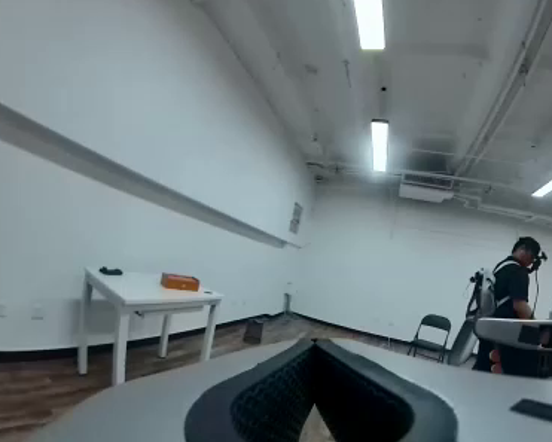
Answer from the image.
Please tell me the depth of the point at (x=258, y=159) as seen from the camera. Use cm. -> Roughly 288.3 centimetres.
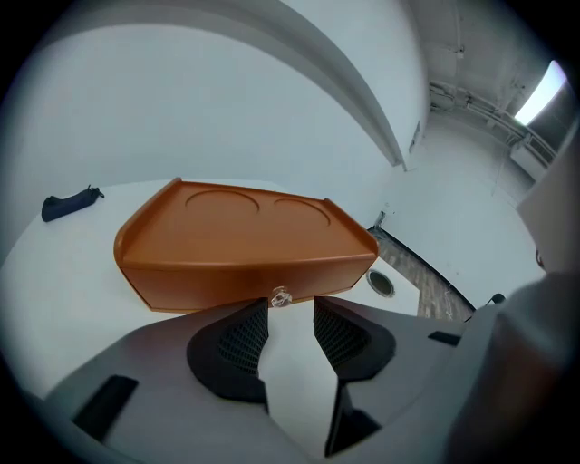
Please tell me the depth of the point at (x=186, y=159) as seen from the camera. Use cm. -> Roughly 43.4 centimetres.
